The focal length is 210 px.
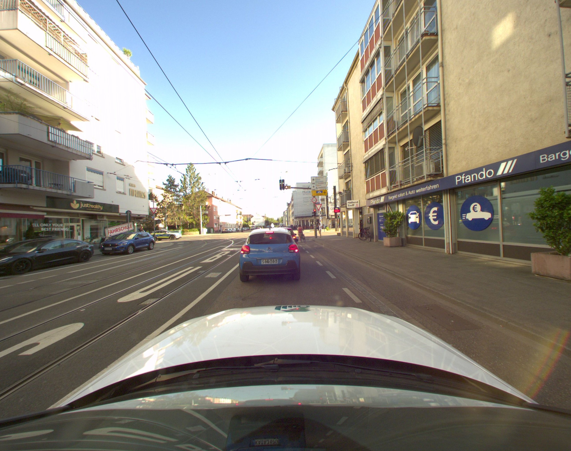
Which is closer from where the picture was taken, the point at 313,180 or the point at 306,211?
the point at 313,180

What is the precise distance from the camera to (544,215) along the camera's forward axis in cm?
447

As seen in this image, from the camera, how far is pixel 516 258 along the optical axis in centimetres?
602

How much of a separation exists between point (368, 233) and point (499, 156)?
364 inches

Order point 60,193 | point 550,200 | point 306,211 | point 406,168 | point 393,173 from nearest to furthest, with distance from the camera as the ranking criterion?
point 550,200, point 406,168, point 393,173, point 60,193, point 306,211

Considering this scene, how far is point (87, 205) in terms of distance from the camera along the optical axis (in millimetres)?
16538

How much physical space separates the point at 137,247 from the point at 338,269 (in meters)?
15.9

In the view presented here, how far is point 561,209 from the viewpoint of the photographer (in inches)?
173

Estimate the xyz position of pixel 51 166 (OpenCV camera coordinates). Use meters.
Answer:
(-16.84, -4.01, 15.12)

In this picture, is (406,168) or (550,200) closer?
(550,200)

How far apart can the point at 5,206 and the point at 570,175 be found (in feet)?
75.1

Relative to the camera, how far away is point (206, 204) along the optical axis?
6870cm

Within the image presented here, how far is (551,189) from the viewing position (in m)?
5.12

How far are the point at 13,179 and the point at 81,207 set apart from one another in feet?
13.6

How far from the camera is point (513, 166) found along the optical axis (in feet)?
18.1

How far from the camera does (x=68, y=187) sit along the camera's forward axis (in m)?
15.2

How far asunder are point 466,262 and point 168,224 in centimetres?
6795

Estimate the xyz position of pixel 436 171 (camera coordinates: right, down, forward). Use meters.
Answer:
(5.84, -2.07, 8.52)

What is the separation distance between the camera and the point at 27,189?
455 inches

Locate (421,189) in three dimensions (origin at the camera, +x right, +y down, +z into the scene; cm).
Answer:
(564, -145, 912)

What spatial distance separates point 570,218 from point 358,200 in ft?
43.5

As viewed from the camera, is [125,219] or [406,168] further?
[125,219]

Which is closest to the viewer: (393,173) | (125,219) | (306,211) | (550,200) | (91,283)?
(550,200)
